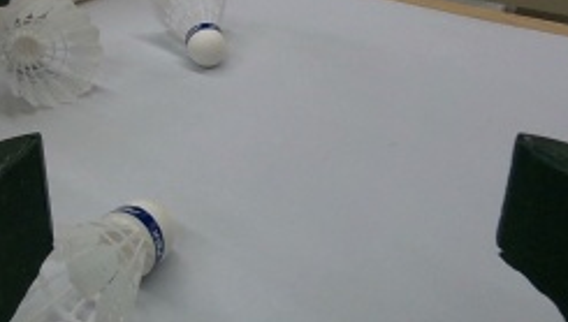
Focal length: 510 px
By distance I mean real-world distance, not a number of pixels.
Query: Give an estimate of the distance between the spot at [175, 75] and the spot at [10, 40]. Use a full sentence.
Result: The real-world distance between the spot at [175, 75] and the spot at [10, 40] is approximately 10.2cm.
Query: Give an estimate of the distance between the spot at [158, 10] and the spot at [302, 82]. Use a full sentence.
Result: The real-world distance between the spot at [158, 10] and the spot at [302, 82] is approximately 12.0cm.
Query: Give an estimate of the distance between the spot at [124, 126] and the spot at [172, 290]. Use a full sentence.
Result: The real-world distance between the spot at [124, 126] and the spot at [172, 290] is approximately 11.9cm.
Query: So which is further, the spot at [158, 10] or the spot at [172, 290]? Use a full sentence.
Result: In terms of distance to the camera, between the spot at [158, 10] and the spot at [172, 290] the larger belongs to the spot at [158, 10].
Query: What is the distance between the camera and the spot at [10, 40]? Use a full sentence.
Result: The distance between the lens and the spot at [10, 40] is 26.5cm.
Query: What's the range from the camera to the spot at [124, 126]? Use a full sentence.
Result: The spot at [124, 126] has a depth from the camera of 27.2cm.
